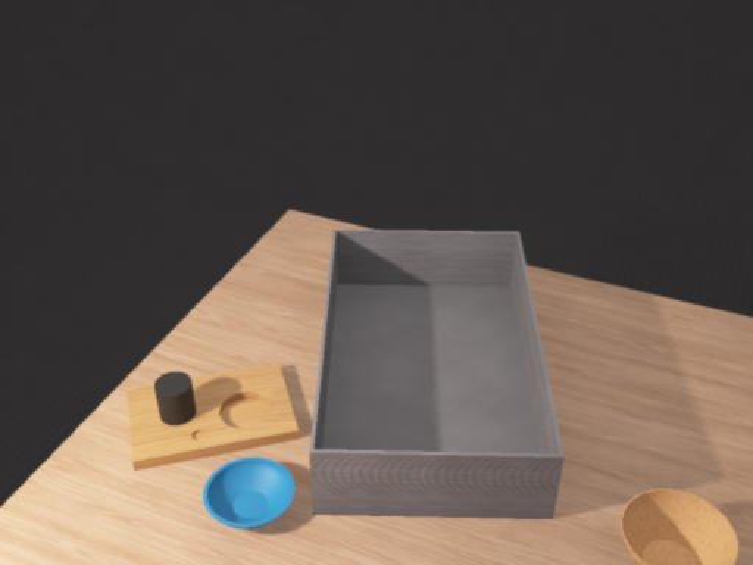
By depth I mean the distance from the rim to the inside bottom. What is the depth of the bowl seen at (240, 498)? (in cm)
Approx. 1.9 centimetres.
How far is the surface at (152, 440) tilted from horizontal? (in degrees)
Approx. 0 deg.
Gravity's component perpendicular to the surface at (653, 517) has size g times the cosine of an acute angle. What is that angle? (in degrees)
Approx. 56 deg.
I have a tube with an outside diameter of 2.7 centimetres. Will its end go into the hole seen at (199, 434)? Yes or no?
No.
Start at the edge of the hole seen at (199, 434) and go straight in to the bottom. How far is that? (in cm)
Approx. 0.3 centimetres.
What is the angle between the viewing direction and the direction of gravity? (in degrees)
Approx. 54 deg.
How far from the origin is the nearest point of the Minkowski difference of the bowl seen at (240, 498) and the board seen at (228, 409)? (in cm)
Approx. 3.0 centimetres.
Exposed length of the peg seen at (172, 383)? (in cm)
Approx. 4.0 centimetres.
